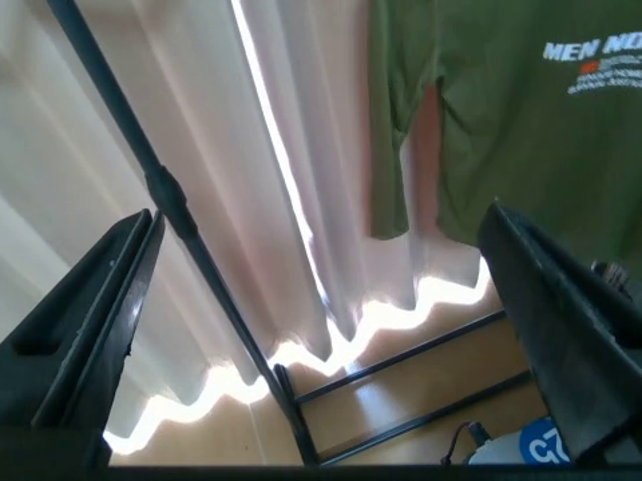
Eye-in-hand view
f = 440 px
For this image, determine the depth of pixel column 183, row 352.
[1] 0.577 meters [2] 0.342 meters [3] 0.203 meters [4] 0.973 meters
[4] 0.973 meters
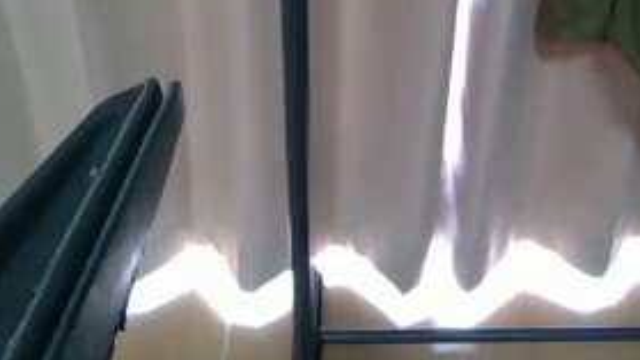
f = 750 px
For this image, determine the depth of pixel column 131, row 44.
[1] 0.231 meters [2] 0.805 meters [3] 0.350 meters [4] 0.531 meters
[2] 0.805 meters
